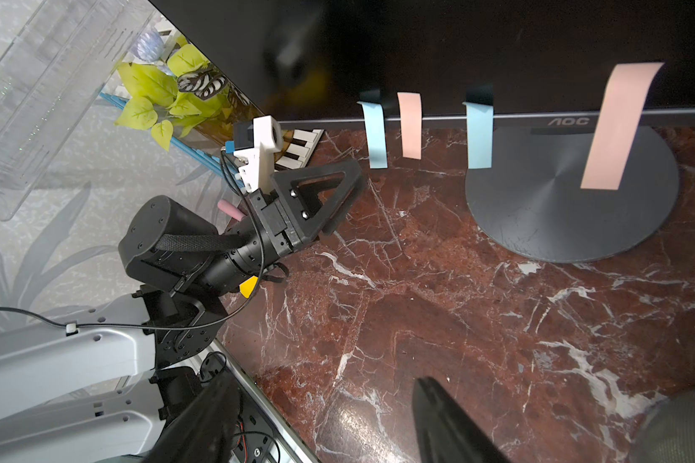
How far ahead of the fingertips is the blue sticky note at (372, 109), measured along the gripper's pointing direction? ~23.3 cm
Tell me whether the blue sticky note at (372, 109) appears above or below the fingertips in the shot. Above
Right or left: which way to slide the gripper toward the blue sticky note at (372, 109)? Right
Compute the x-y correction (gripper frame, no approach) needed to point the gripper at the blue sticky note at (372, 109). Right 4.6 cm, up 5.9 cm
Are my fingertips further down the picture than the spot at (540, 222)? Yes
